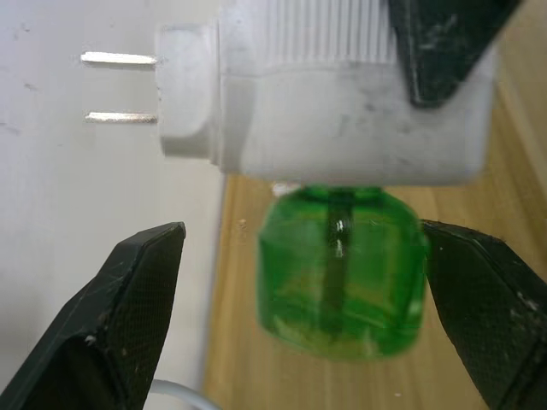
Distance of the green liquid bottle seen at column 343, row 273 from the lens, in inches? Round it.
Estimated at 3 in.

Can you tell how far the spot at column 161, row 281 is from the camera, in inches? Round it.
Close to 3 in.

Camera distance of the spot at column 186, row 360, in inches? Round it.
It's 10 in away.

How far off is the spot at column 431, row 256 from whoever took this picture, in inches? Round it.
The spot at column 431, row 256 sits about 4 in away.

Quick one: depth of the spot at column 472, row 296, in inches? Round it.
I'd estimate 3 in.

